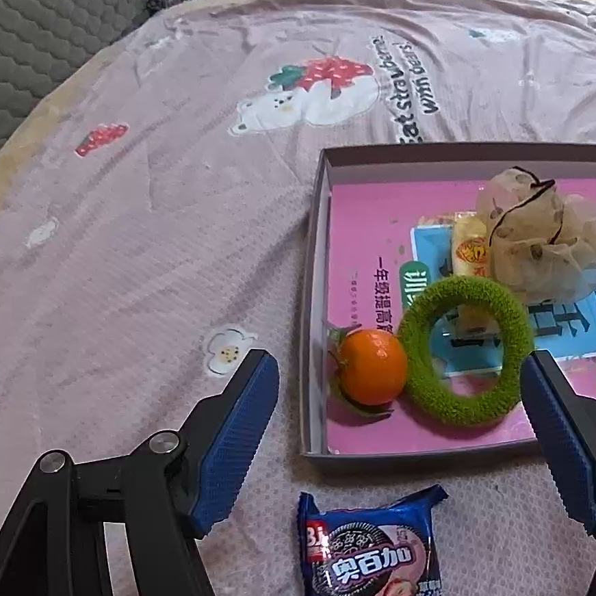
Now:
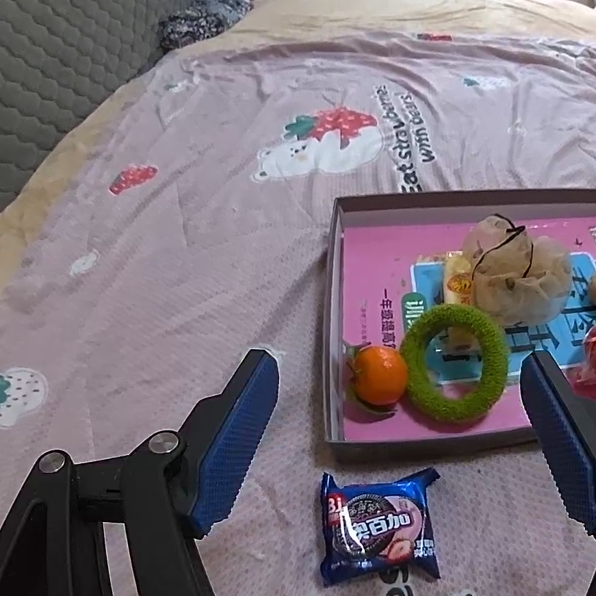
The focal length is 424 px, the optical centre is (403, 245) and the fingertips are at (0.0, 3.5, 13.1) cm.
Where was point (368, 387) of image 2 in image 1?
[357, 382]
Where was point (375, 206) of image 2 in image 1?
[368, 160]
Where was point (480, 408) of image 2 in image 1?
[500, 410]
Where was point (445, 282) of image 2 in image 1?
[454, 249]
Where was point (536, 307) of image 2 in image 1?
[565, 281]
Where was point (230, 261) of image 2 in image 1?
[199, 225]
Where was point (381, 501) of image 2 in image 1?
[374, 532]
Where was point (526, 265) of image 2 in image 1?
[555, 229]
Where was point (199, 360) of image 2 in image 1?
[157, 345]
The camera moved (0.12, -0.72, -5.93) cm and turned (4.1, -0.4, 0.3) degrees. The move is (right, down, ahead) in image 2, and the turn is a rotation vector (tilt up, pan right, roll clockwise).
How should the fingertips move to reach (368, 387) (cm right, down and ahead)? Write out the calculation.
In image 1: (357, 382)
Lens distortion: small
Corrected for the turn = (357, 382) rotated by (-4.1, 0.4, -0.3) degrees = (360, 416)
Disparity in y = 416 − 387 = 29 px
Pixels from centre = 416 − 245 = 171 px
Depth = (focal length × move down − pixels from centre × move ahead) ÷ disparity = (424 × (-0.72) − 171 × (-5.93)) ÷ 29 = (-305.28 − (-1014.03)) ÷ 29 = 708.75 ÷ 29 = 24.4 cm
Right of the camera ≈ -2.1 cm
Down from the camera ≈ 8.5 cm
From the fingertips = (right, down, depth) − fingertips = (-2.1, 8.5, 24.4) − (0.0, 3.5, 13.1) = (-2.1, 5.0, 11.3) cm
Would the fingertips close on that exact spot? no
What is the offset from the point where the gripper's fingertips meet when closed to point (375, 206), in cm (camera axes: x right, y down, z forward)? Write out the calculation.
In image 1: (368, 160)
Lens distortion: too large to triangulate
Estimated depth ≈ 38.5 cm
Right of the camera = (x − centre x) × depth ÷ focal length = (375 − 403) × 38.5 ÷ 424 = -2.5 cm
Down from the camera = (y − centre y) × depth ÷ focal length = (206 − 245) × 38.5 ÷ 424 = -3.5 cm
From the fingertips = (right, down, depth) − fingertips = (-2.5, -3.5, 38.5) − (0.0, 3.5, 13.1) = (-2.5, -7.0, 25.4) cm
Would the fingertips close on that exact spot? no
